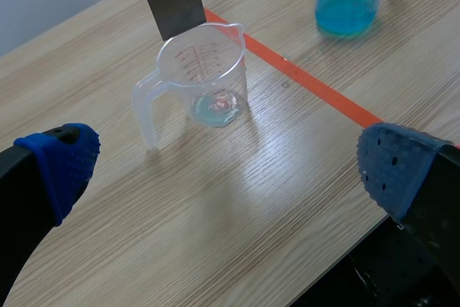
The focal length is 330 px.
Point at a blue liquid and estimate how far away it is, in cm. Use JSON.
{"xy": [345, 11], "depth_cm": 40.3}
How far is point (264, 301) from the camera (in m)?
0.266
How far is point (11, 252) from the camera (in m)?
0.077
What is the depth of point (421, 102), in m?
0.341
